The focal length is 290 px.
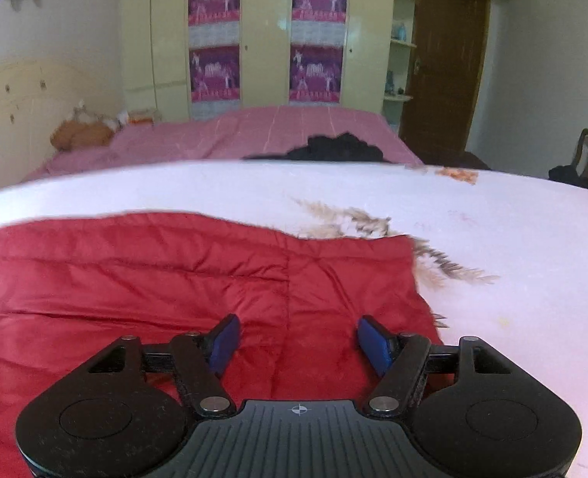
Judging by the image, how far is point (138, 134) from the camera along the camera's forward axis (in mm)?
1404

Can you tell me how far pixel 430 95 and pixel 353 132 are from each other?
1.741 m

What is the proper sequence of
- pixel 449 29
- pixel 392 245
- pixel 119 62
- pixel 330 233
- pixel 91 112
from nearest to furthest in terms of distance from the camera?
pixel 392 245 < pixel 330 233 < pixel 91 112 < pixel 119 62 < pixel 449 29

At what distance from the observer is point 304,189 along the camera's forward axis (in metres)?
0.285

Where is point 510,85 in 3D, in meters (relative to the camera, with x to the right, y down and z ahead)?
(1.998, -1.478, 1.824)

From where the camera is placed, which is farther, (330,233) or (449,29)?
(449,29)

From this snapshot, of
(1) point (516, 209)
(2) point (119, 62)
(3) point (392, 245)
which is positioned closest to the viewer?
(3) point (392, 245)

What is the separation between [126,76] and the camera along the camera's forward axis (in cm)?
169.8

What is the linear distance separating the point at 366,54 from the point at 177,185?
81.24 inches

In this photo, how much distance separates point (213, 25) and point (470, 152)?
9.085 feet

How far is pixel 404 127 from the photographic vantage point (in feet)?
8.131

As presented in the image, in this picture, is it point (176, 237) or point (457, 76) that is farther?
point (457, 76)

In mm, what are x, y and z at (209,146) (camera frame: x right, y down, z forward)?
(-325, -358, 1039)

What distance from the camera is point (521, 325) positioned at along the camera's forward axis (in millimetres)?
151

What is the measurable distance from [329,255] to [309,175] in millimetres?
165

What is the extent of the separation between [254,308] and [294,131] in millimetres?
1178

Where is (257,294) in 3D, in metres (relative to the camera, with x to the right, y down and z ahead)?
(-0.019, 0.028, 0.145)

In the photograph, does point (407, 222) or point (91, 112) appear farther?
point (91, 112)

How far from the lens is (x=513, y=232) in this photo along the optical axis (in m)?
0.242

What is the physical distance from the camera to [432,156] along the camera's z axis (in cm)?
244.7

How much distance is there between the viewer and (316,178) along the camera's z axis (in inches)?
12.04

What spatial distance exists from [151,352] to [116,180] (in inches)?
11.64

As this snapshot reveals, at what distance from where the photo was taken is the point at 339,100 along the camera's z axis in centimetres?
196.0
